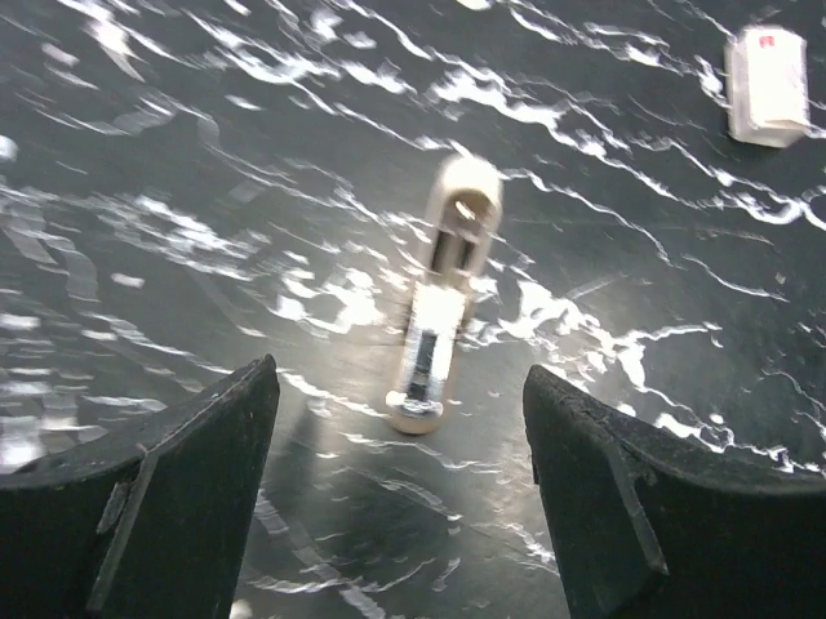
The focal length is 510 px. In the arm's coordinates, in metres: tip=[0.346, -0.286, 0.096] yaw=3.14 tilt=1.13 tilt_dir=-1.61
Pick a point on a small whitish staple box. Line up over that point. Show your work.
Small whitish staple box: pixel (767, 54)
Going straight down, the gripper lands at: (388, 399)
Offset right in the picture ~ 0.190 m
Offset up in the picture ~ 0.171 m
Picture right, in the arm's axes = (cos(yaw), sin(yaw)) = (cos(3.14), sin(3.14)) = (-1.000, 0.002)
Picture up, in the arm's axes = (-sin(yaw), cos(yaw)) = (-0.002, -1.000)
Move = offset right * picture right + offset up * picture up = 0.190 * (-1.000, 0.002) + 0.171 * (-0.002, -1.000) = (-0.190, -0.171) m
Goal = tip + move = (0.346, -0.286) + (-0.190, -0.171) = (0.156, -0.457) m
Length of the move = sqrt((-0.190)**2 + (-0.171)**2) = 0.256 m
Lined up to begin with (within 0.02 m)? 0.256 >= 0.02, so no
